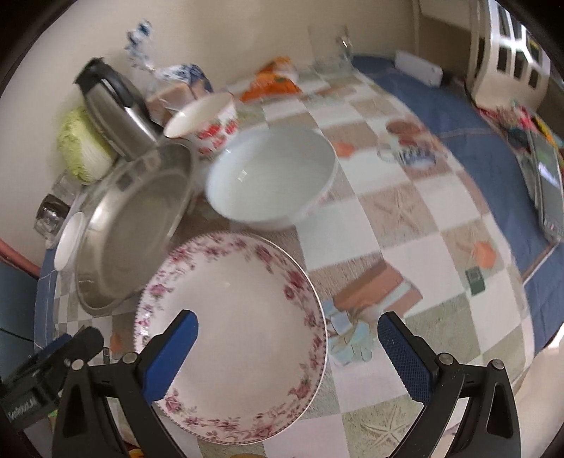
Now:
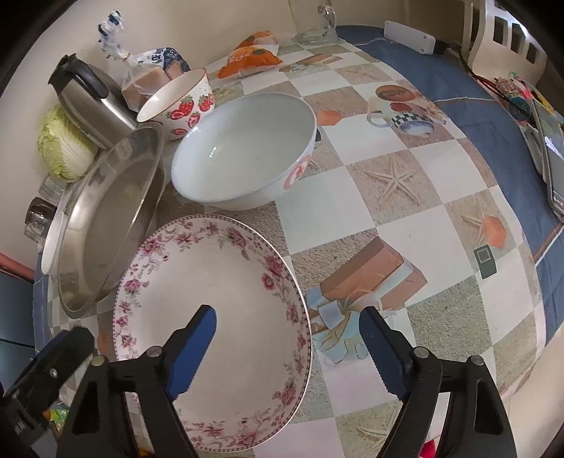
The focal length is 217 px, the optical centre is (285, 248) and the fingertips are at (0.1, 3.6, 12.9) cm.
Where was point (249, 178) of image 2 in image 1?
[275, 203]
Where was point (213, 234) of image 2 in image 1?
[241, 249]
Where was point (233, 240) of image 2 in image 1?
[259, 255]
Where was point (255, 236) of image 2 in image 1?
[281, 253]
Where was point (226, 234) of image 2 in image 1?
[253, 250]
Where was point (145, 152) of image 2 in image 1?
[174, 167]
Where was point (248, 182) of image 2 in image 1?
[275, 207]
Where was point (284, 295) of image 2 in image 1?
[303, 304]
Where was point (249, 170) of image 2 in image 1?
[275, 196]
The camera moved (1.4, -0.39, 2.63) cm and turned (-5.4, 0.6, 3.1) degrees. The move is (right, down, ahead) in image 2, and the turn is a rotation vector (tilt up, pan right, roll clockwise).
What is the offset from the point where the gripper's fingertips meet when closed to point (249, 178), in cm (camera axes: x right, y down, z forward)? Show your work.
Match in image 1: (275, 203)
Lens distortion: too large to triangulate
Estimated depth ≈ 17.1 cm
Right of the camera ≈ -3.0 cm
Down from the camera ≈ -5.8 cm
Offset = (right, down, depth) - fingertips = (-3.0, -5.8, 17.1) - (0.1, 3.6, 12.9) = (-3.1, -9.4, 4.2) cm
Between the fingers? no
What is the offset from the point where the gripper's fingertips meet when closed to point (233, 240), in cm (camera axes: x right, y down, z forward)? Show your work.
Match in image 1: (259, 255)
Lens distortion: small
Corrected for the turn = (259, 255) rotated by (5.4, -0.6, -3.1) degrees = (257, 236)
Disparity in x = 257 - 233 = 24 px
Pixels from centre = 257 - 285 = -28 px
Depth = (focal length · move right - pixels from centre · move ahead) / disparity = (217 · 1.4 - (-28) · 2.63) / 24 = (303.8 - (-73.64)) / 24 = 377.44 / 24 = 15.7 cm
Right of the camera = (x - centre x) · depth / focal length = (233 - 285) · 15.7 / 217 = -3.8 cm
Down from the camera = (y - centre y) · depth / focal length = (240 - 248) · 15.7 / 217 = -0.6 cm
Offset = (right, down, depth) - fingertips = (-3.8, -0.6, 15.7) - (0.1, 3.6, 12.9) = (-3.9, -4.2, 2.8) cm
Between the fingers? no
